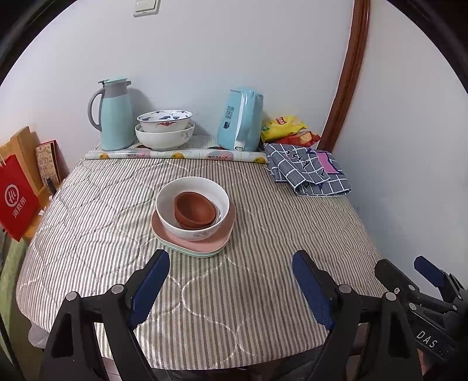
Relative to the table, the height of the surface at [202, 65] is 27 cm.
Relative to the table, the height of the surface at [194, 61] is 28 cm.
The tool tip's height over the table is 17 cm.
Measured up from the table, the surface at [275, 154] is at 6 cm.
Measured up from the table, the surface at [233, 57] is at 31 cm.
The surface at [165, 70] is 25 cm above the table.
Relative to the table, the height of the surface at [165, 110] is 9 cm.
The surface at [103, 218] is 0 cm above the table.
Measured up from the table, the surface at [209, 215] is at 5 cm.
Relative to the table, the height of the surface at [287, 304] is 0 cm.
